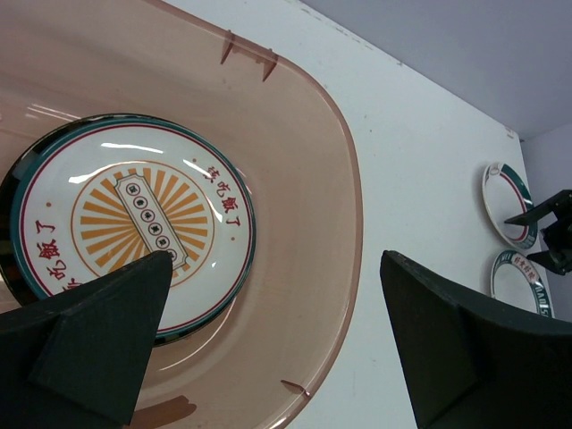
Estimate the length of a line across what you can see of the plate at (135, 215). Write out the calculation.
Physical size ≈ 20.2 cm
Opposite edges: (21, 179), (250, 263)
Apparent size = sqrt((250 - 21)^2 + (263 - 179)^2) = 244 px
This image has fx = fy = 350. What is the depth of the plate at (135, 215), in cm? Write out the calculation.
Distance from the camera = focal length * physical size / apparent size = 350 * 20.2 / 244 = 29.0 cm
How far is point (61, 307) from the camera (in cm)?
8.5
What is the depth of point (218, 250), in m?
0.335
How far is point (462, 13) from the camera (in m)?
0.615
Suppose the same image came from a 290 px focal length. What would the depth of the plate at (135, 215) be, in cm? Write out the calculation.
Distance from the camera = focal length * physical size / apparent size = 290 * 20.2 / 244 = 24.0 cm
